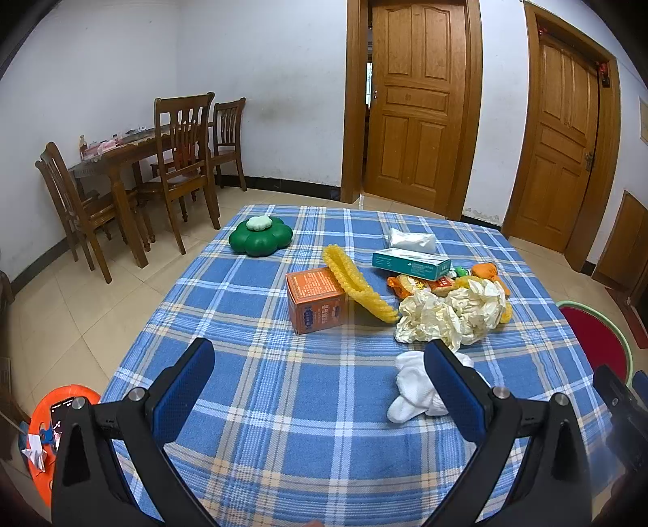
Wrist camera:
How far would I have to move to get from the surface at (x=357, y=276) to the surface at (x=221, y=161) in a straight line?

208 cm.

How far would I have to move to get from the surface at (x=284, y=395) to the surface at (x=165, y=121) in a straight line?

280 cm.

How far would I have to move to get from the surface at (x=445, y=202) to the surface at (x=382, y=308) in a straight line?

195 cm.

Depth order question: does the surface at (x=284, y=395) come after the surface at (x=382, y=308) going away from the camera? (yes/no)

No.

